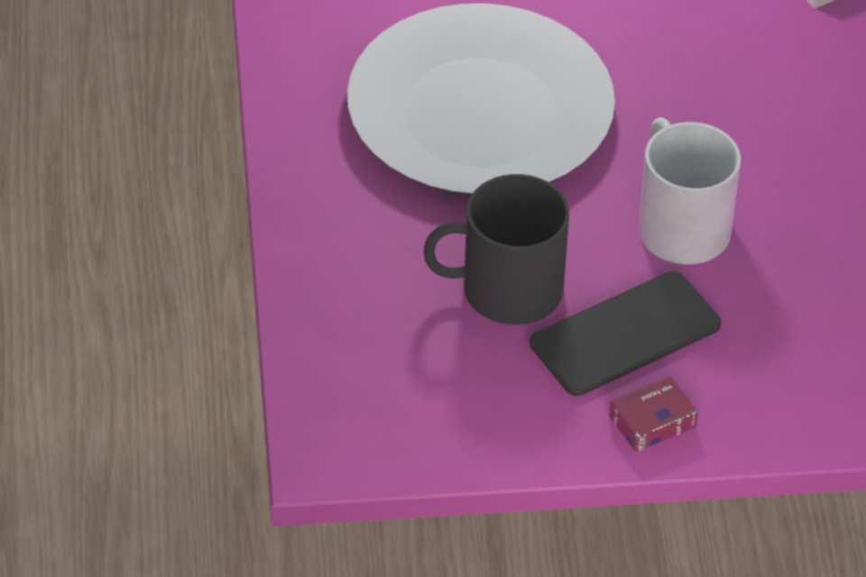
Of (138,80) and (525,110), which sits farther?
(138,80)

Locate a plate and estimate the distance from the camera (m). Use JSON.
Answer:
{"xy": [480, 96], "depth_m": 3.019}

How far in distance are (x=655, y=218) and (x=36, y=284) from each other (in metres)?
1.192

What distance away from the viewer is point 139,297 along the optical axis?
3843mm

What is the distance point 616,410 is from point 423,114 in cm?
39.8

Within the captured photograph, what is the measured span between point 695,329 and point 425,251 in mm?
245

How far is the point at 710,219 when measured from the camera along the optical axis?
2.852 m

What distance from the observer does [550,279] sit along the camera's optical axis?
9.226 feet

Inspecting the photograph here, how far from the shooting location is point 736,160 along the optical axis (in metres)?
2.852

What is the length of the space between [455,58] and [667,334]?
15.21 inches

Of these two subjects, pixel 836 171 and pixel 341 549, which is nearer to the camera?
pixel 836 171

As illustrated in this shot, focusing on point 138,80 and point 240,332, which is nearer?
point 240,332

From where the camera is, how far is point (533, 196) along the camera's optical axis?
283.8cm

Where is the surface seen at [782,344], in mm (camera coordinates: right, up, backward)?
(304, -49, -2831)

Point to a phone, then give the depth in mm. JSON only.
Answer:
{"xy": [624, 333], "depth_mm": 2825}

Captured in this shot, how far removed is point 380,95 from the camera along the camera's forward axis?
300.6cm

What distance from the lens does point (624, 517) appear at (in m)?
3.642

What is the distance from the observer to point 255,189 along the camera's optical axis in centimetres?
294.1

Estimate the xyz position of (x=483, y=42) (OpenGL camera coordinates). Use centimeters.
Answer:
(4.7, 23.1, -305.9)
